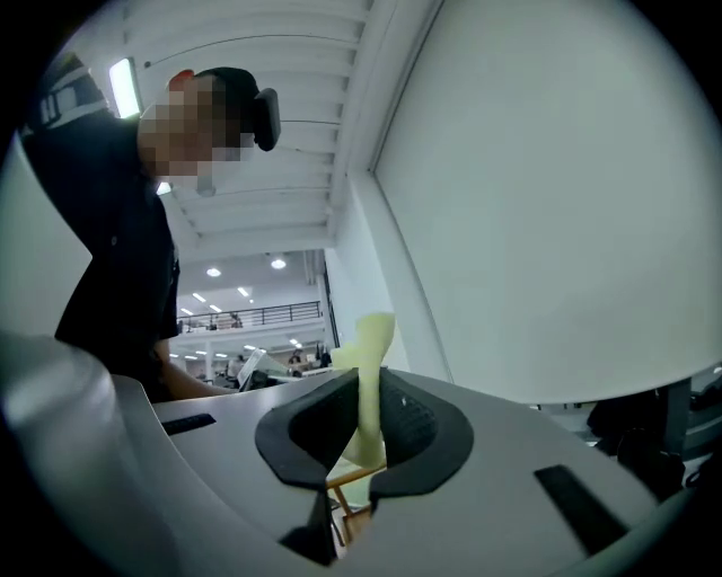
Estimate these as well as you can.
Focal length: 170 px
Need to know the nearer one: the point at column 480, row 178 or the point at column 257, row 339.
point at column 480, row 178

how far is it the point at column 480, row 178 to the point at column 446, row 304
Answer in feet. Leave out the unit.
1.9

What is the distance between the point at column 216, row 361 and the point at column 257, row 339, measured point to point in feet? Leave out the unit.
7.0

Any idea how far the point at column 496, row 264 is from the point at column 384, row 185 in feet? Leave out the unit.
3.6

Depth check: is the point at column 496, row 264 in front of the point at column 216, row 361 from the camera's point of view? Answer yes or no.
yes

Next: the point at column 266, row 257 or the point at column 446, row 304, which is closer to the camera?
point at column 446, row 304

